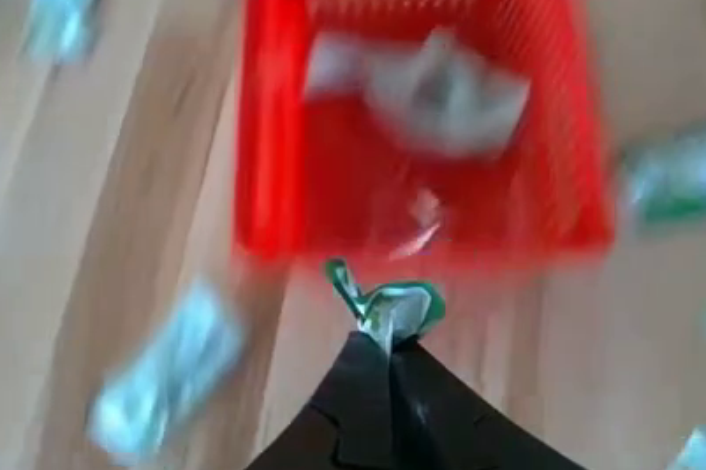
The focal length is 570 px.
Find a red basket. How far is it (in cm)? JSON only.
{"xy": [330, 182], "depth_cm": 23.7}
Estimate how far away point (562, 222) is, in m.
0.187
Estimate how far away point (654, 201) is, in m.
0.220
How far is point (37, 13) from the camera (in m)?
0.280
